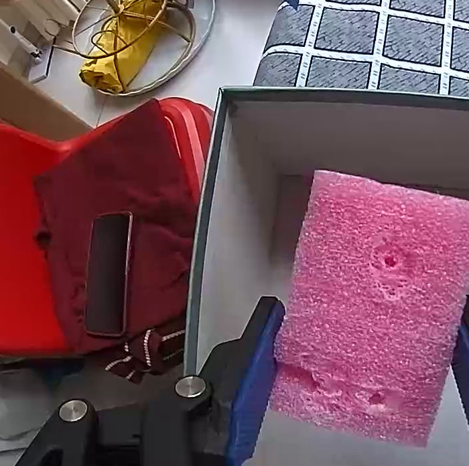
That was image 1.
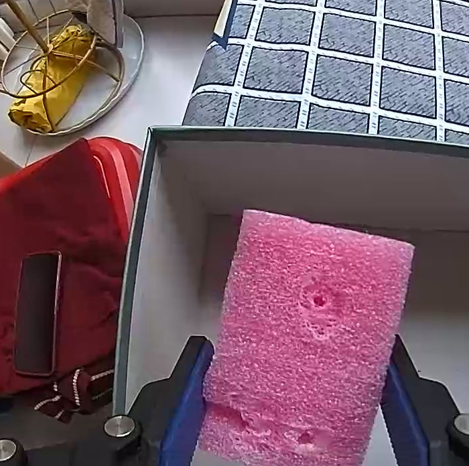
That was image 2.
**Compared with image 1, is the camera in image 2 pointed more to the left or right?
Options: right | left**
right

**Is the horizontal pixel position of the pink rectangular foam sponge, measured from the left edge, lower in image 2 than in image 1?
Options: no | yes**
yes

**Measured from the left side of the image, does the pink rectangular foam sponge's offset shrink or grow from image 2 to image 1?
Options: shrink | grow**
grow

